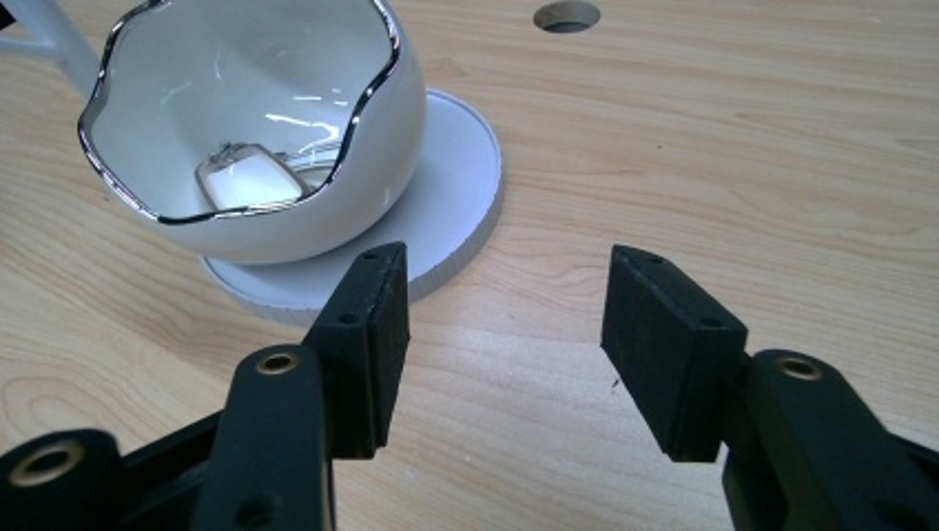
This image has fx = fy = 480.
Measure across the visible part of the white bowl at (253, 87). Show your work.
Physical size ≈ 13.1 cm
Opposite edges: (80, 131), (421, 131)
Apparent size = 421 - 80 = 341 px
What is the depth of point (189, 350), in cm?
22.5
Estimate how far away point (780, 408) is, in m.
0.061
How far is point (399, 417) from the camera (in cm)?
19.4
